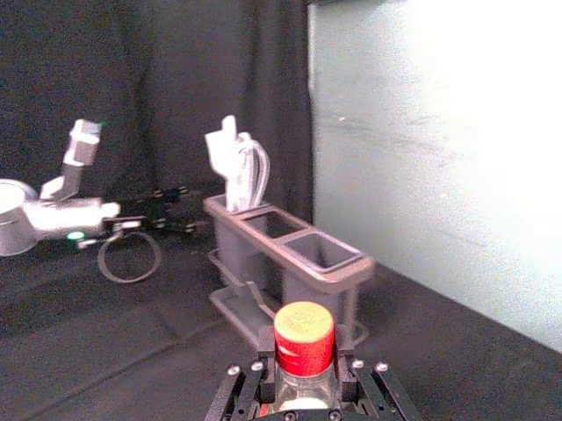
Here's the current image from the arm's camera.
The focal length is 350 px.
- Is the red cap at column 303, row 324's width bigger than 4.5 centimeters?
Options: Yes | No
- No
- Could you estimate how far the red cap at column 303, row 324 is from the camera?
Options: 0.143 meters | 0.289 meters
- 0.143 meters
